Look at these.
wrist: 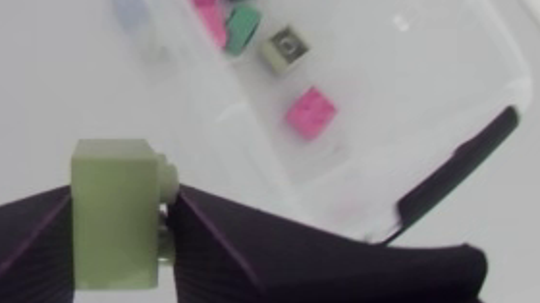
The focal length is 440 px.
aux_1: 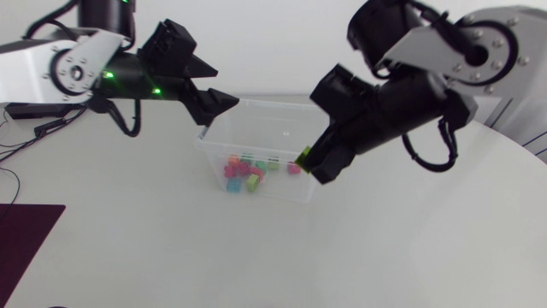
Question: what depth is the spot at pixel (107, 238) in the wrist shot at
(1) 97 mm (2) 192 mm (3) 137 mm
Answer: 1

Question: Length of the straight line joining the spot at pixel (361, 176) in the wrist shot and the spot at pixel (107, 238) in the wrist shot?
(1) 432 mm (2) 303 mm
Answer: 2

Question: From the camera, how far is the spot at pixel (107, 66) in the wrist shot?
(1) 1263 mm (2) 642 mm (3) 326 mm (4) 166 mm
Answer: 3

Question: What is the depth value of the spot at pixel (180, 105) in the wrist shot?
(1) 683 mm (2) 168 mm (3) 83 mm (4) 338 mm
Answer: 4

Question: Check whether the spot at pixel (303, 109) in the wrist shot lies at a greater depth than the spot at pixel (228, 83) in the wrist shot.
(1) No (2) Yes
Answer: 2

